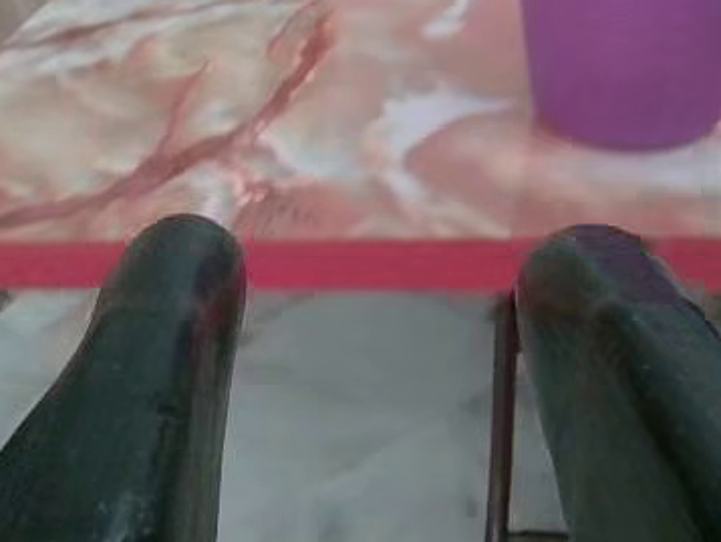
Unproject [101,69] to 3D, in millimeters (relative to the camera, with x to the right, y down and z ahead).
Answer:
(-98, -76, 303)

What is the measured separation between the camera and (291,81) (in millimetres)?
278

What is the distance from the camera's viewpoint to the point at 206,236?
0.10 m

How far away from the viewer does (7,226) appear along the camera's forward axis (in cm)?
22.4

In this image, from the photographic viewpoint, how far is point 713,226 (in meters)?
0.20

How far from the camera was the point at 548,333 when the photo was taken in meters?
0.10

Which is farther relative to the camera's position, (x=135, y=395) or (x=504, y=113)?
(x=504, y=113)

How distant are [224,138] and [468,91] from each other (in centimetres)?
7.8

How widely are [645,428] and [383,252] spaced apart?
0.14 metres

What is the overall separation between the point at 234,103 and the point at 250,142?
0.03 m

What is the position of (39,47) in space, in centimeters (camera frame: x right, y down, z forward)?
(-13.2, -9.2, 32.7)

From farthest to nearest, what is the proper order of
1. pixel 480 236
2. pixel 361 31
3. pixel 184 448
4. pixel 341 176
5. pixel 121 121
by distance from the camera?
pixel 361 31 > pixel 121 121 > pixel 341 176 > pixel 480 236 > pixel 184 448

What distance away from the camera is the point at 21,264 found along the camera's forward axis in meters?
0.22

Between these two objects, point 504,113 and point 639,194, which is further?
point 504,113

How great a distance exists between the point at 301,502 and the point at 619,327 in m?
0.99

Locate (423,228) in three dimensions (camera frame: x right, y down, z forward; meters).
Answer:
(0.015, -0.011, 0.206)

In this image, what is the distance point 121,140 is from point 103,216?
0.144 ft

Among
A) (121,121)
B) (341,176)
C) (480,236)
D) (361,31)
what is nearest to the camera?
(480,236)

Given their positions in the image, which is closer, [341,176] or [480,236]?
[480,236]

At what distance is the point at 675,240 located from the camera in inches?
7.71

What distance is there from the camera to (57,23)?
34.9 cm

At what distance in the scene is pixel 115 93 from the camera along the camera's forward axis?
28.4 centimetres

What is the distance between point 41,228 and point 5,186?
3.1 centimetres
